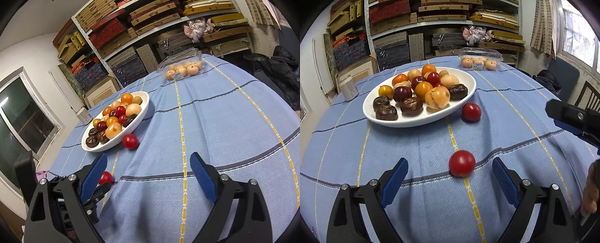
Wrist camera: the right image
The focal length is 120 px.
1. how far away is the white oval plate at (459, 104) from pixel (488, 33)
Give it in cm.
141.2 centimetres
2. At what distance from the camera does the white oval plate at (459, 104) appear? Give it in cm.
16.9 centimetres
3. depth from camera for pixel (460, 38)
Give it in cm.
102.5 centimetres
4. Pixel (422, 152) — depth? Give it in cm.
15.6 centimetres
